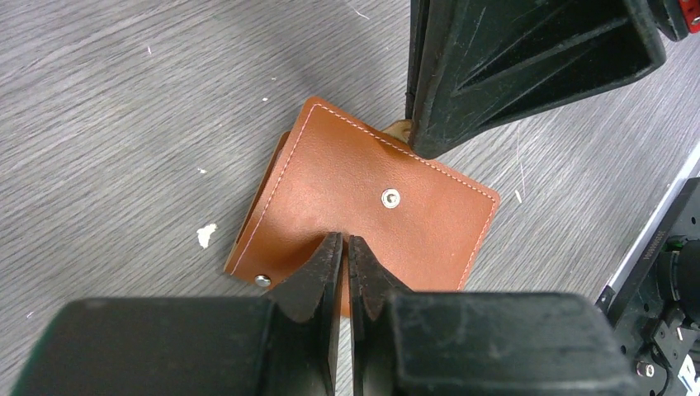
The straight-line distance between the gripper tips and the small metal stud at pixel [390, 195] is 0.03 meters.
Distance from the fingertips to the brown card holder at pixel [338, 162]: 0.03 meters.
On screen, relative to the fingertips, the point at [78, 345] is lower.
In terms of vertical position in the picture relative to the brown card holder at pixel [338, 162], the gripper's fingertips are further down.
